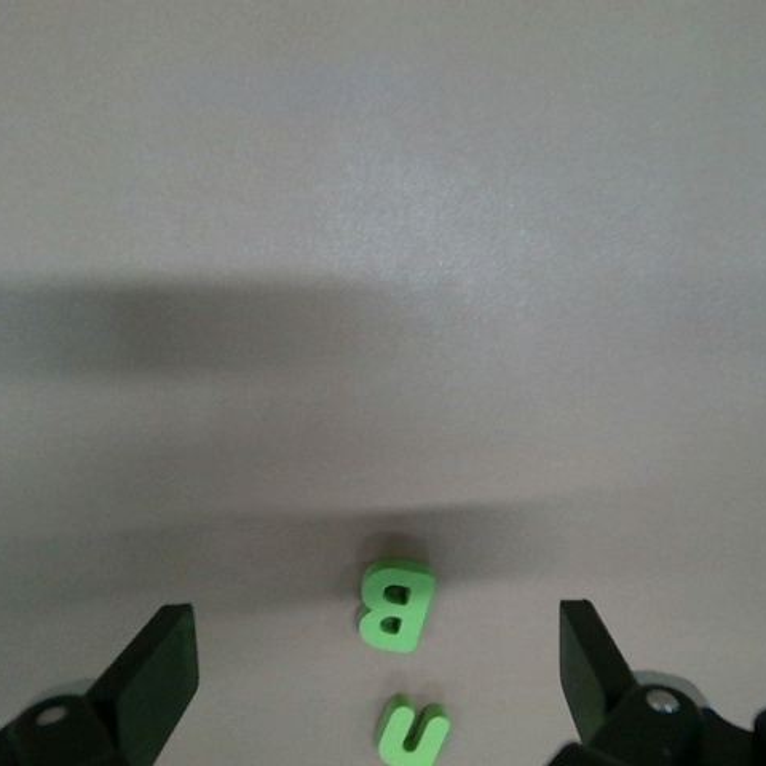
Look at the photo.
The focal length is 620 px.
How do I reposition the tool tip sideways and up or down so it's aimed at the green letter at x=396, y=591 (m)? Correction is 0.004 m right and 0.000 m up.
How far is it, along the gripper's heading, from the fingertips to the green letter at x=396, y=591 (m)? About 0.011 m along the axis.
